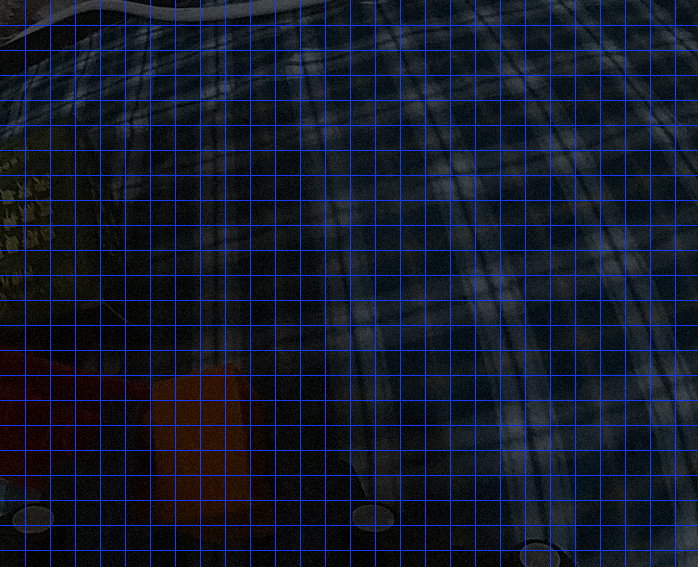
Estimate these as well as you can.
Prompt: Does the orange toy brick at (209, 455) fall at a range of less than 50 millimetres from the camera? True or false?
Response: false

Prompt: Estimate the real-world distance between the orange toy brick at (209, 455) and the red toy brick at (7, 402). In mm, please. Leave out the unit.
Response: 44

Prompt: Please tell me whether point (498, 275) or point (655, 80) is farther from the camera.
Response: point (655, 80)

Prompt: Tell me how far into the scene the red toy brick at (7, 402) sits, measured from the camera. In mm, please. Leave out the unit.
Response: 97

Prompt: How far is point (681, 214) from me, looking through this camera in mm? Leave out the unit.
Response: 142

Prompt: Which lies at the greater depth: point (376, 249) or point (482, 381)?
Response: point (376, 249)

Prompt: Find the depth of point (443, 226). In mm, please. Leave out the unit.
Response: 157

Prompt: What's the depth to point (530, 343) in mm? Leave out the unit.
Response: 134

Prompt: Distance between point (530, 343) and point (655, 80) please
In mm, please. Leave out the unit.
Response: 115

